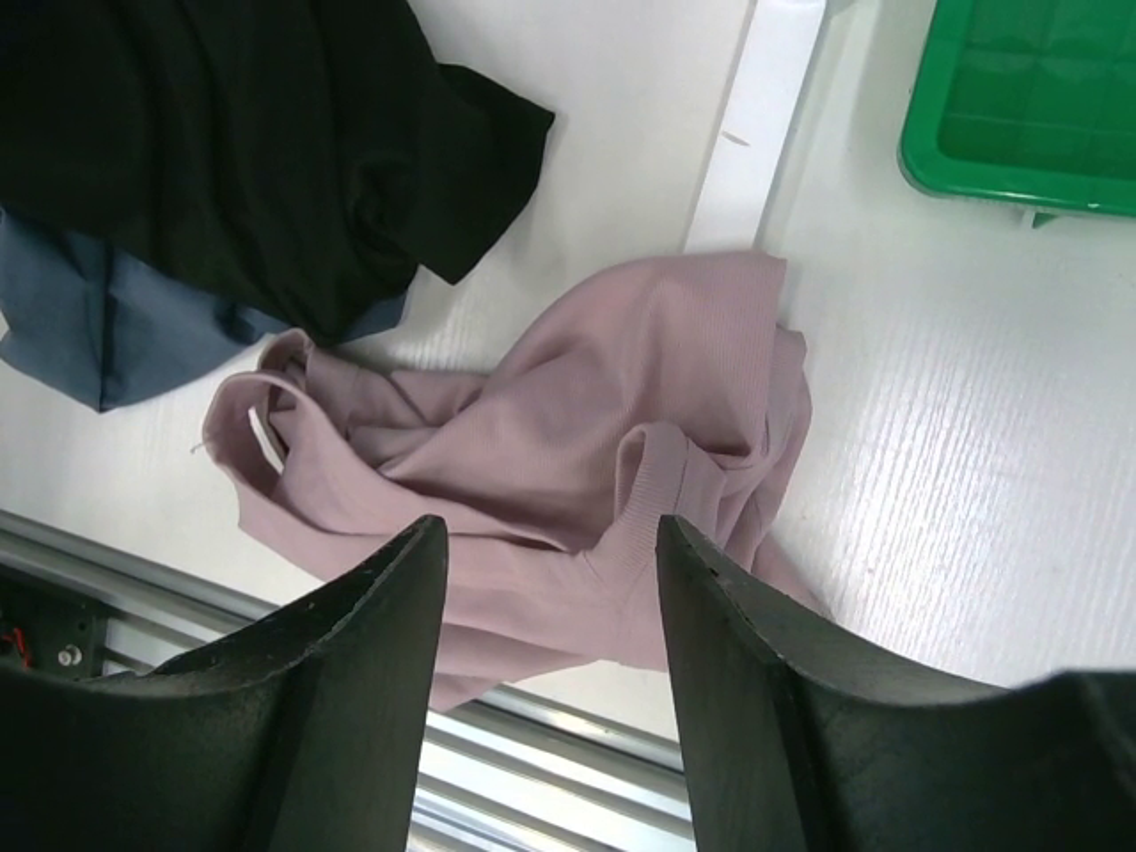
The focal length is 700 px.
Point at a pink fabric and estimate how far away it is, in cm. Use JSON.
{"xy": [648, 400], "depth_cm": 29.4}
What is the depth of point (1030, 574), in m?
0.304
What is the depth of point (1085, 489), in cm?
29.4
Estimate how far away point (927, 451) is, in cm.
31.0
